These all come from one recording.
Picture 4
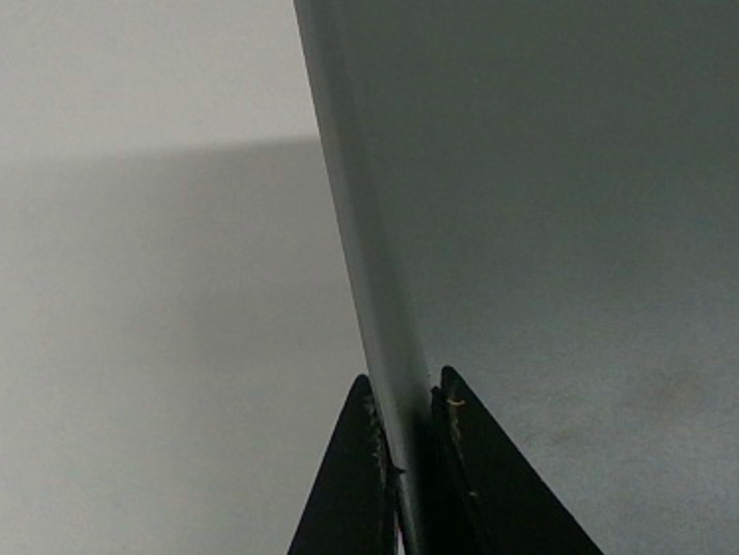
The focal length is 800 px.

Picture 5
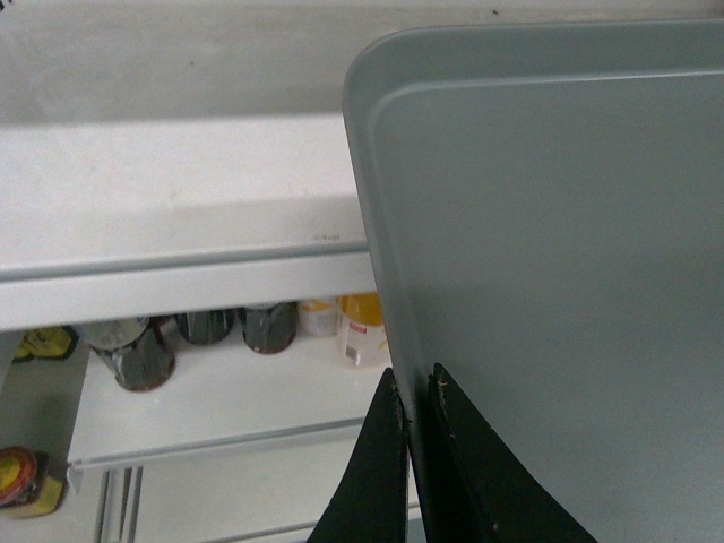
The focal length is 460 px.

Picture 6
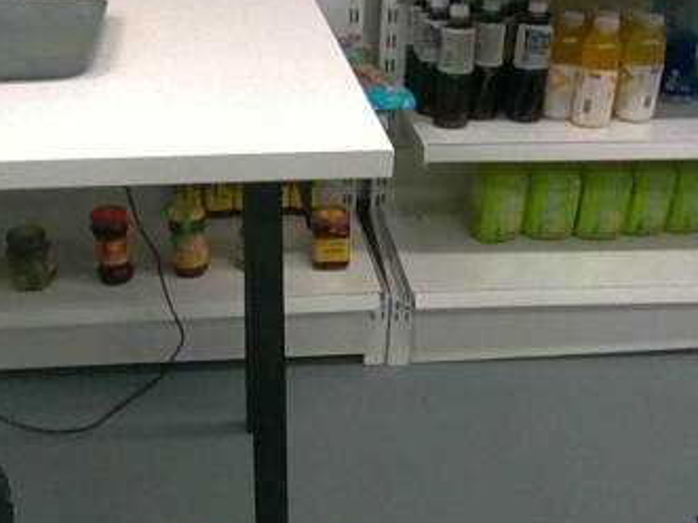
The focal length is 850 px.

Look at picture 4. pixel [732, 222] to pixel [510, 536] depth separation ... 49 mm.
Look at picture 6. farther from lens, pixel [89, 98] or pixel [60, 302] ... Pixel [60, 302].
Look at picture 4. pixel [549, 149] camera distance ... 126 mm.
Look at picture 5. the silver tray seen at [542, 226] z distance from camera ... 124 mm.
